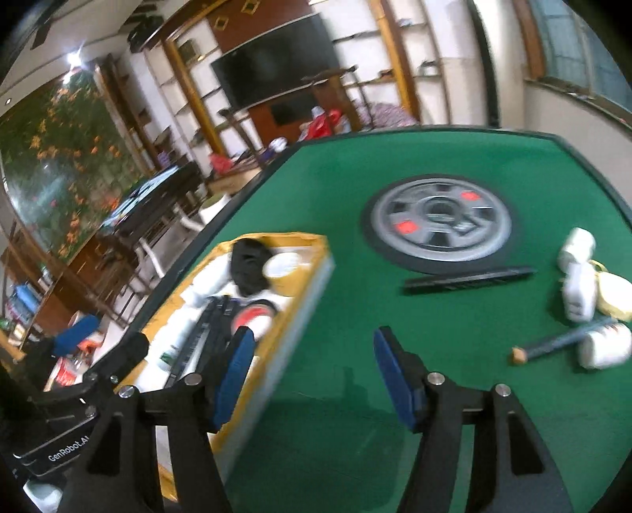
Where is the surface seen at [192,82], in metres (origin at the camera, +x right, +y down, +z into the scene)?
(-1.422, -2.141, 1.952)

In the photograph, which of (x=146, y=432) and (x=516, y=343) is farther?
(x=516, y=343)

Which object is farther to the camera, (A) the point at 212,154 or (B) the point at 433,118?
(A) the point at 212,154

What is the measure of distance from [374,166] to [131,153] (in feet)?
11.031

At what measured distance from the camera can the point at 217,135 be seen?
2.463 m

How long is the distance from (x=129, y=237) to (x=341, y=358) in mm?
1613

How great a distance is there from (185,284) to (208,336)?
0.093 meters

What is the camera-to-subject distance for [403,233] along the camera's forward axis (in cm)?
28.9

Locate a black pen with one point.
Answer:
[469, 281]

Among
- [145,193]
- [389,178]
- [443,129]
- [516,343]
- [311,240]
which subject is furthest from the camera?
[145,193]

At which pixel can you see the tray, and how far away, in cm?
[312, 272], 23.9 cm

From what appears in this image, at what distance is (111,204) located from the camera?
6.935 ft

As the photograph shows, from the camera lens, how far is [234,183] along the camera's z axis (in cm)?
242.1

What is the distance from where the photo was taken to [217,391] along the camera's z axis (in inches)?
2.81

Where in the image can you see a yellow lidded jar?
(614, 300)

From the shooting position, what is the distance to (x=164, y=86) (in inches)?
76.70

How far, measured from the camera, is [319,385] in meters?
0.190

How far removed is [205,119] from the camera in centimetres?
228.4

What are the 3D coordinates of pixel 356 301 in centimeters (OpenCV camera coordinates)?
(4.3, 3.6, 24.2)

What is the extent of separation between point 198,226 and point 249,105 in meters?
1.357
